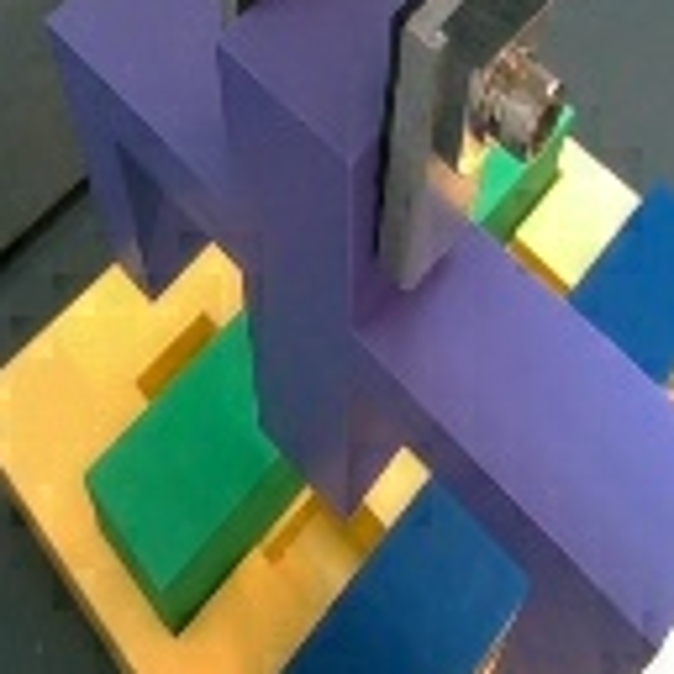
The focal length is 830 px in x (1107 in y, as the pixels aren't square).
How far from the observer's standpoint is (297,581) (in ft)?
0.933

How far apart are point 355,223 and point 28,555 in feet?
0.745

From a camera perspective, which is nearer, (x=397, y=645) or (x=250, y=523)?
(x=397, y=645)

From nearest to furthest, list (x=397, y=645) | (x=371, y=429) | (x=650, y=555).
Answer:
(x=650, y=555) < (x=371, y=429) < (x=397, y=645)

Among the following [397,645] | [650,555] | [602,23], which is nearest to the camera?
[650,555]

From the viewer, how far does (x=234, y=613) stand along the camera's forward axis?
0.254m

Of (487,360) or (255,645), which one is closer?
(487,360)

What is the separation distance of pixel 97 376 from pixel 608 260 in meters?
0.178

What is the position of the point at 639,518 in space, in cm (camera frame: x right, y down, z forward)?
(5.1, 2.3, 14.3)

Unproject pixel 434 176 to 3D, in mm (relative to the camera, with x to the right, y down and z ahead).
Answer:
(15, -19, 131)

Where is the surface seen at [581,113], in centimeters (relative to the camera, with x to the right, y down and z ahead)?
(12.4, -8.6, 42.5)

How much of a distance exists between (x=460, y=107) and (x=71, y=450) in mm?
197

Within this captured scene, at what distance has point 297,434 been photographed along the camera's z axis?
0.684 ft

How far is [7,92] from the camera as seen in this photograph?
35.9cm

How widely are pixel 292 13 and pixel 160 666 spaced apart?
163mm

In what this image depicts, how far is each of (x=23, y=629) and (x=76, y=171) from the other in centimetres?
16.1

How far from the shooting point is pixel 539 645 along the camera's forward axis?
0.552 ft

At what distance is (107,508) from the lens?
0.238m

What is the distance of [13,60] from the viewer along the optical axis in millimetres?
359

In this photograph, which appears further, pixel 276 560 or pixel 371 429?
pixel 276 560

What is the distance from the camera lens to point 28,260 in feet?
1.218

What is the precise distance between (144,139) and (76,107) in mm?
35

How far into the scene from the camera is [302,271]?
0.523 feet
